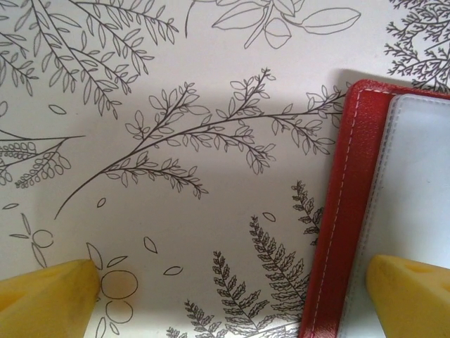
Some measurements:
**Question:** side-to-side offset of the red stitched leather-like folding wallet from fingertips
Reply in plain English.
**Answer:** I'd say 4.4 cm right.

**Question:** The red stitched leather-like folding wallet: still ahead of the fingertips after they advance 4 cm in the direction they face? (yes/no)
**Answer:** no

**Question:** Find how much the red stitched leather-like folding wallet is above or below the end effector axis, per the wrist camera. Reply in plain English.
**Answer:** Nudge it 5.4 cm up.

